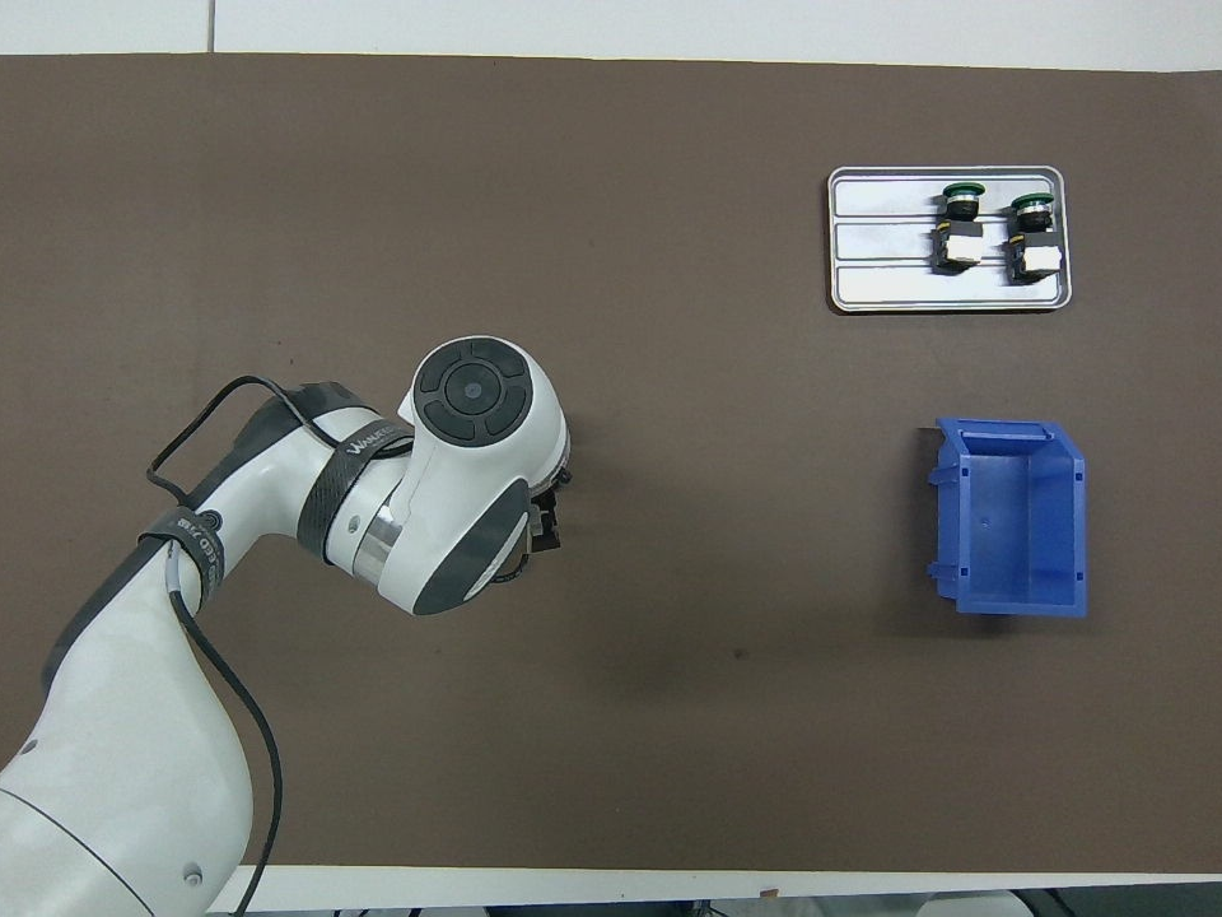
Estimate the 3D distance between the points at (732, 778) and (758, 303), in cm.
46.1
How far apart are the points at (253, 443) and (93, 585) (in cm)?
43.1
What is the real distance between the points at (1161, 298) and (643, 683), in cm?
64.6
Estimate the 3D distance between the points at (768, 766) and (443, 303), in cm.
54.8
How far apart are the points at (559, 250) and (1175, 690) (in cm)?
73.7
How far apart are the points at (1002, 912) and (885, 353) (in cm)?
56.6
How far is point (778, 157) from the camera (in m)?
0.882
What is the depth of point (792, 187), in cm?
87.8
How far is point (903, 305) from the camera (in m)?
0.870
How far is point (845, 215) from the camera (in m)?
0.876
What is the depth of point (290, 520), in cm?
54.1
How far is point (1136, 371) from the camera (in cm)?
85.6
